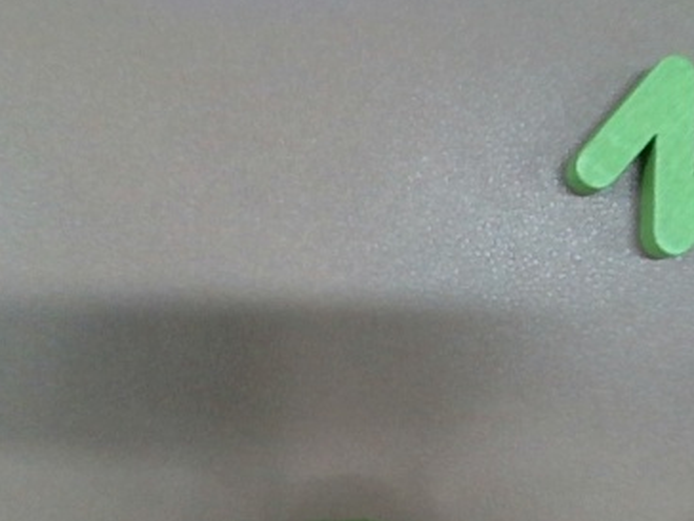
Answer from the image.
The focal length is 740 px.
Question: Say the depth of point [195, 518]. (Unit: centimeters) Tell me briefly.
Answer: Depth: 15.4 cm.

Question: depth from camera for point [212, 468]
(Unit: centimeters) Tell me briefly.
Answer: Maybe 15.5 cm.

Question: Find out if point [677, 350] is farther than 20 cm from the camera
Answer yes or no.
Answer: no

Question: How far is it from point [195, 518] over to point [212, 468] in centimeters? Tell me briefly.
Answer: Around 1.1 cm, point to point.

Question: So how far away from us is point [67, 239] in this picture in centimeters? Tell me briefly.
Answer: 15.9 cm.

Question: How far does point [14, 331] lie from the point of view of this shot in centimeters? Answer in a sentence.
Answer: Its depth is about 15.9 cm.

Question: Point [515, 292] — depth in centimeters? Answer in a sentence.
Answer: Its depth is about 15.2 cm.

